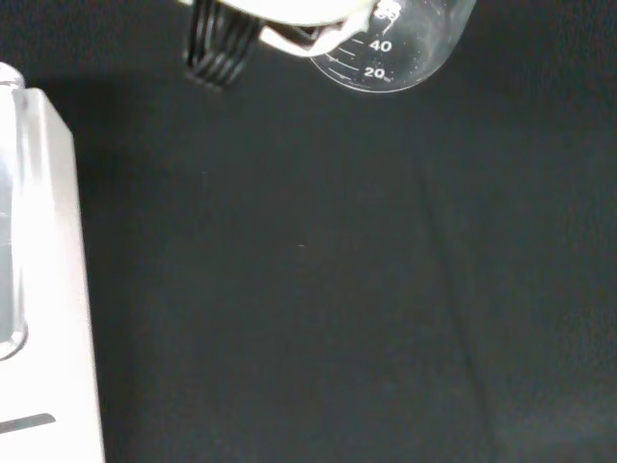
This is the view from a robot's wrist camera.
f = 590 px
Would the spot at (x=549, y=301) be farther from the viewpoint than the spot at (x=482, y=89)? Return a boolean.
false
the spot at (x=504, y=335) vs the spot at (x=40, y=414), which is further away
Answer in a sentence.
Depth comparison of the spot at (x=504, y=335) and the spot at (x=40, y=414): the farther is the spot at (x=504, y=335).
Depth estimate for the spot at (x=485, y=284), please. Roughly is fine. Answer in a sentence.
The spot at (x=485, y=284) appears at a camera distance of 372 millimeters.
